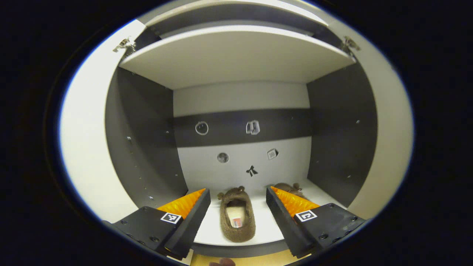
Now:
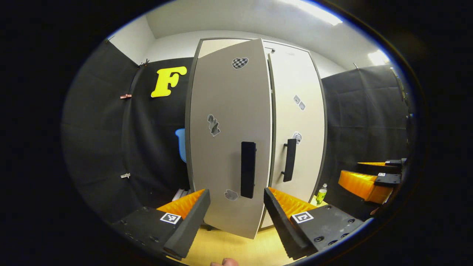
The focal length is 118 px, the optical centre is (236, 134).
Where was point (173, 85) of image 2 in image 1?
hidden
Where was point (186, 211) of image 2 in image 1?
on the gripper
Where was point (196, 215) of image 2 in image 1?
on the gripper
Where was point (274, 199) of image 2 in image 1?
on the gripper
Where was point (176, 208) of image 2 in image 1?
on the gripper
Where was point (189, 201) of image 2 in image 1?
on the gripper
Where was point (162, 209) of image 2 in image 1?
on the gripper
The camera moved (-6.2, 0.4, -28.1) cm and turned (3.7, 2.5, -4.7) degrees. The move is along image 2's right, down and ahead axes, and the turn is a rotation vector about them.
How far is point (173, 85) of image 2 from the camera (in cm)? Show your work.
In image 1: hidden, so can't triangulate
Depth: about 79.9 cm
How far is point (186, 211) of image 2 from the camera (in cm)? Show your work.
In image 1: it moves with the camera, so can't triangulate
Depth: about 8.1 cm
